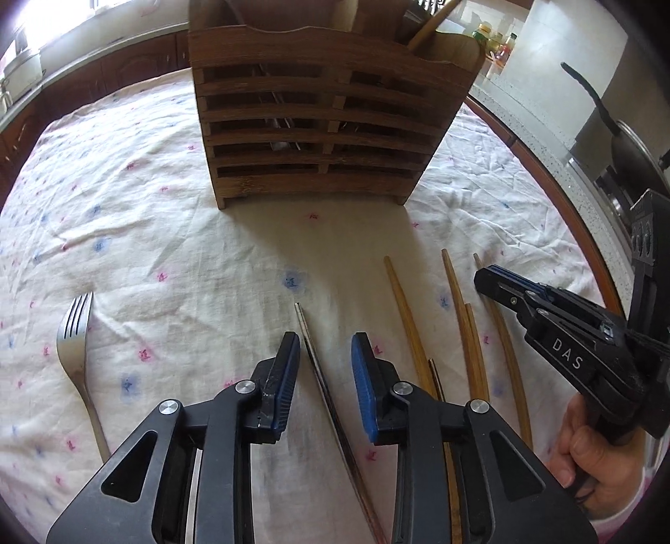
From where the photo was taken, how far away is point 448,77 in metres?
0.09

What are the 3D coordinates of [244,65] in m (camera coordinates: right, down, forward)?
(-0.034, -0.091, 0.081)

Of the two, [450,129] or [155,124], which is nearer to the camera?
[155,124]

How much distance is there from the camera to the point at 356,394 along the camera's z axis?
0.387ft

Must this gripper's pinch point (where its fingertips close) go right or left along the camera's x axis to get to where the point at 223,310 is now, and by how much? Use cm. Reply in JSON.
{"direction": "left", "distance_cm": 5.1}

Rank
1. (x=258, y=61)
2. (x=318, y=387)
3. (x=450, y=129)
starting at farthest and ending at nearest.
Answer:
(x=450, y=129), (x=318, y=387), (x=258, y=61)

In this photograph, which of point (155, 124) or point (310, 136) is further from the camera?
point (155, 124)

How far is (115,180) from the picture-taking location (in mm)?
155

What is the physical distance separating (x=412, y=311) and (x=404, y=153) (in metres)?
0.10

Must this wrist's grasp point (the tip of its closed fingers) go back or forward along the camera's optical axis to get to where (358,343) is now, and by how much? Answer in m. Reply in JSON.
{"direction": "back", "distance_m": 0.020}

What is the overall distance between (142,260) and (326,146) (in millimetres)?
129

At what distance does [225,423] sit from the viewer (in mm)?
61

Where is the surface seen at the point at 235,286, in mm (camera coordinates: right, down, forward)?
(-47, 6, 134)

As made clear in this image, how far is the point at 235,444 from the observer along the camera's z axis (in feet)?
0.18

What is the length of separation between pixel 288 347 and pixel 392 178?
12.8cm

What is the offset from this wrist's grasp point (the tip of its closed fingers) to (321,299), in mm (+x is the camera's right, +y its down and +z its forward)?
(0, -21, 9)

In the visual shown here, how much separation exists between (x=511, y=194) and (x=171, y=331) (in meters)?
0.35

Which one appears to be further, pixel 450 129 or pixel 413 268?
pixel 450 129

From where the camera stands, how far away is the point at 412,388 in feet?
0.25

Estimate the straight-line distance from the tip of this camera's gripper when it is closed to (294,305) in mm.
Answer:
24

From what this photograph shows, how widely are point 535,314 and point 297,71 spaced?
0.565 ft

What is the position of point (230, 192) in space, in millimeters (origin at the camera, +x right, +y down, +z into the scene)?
(-58, -51, 150)

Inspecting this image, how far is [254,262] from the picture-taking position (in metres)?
0.14

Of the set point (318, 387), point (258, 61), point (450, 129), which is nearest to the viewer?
point (258, 61)

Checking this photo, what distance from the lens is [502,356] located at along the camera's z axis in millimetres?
140

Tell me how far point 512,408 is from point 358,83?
0.21 metres

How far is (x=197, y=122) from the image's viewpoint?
0.20m
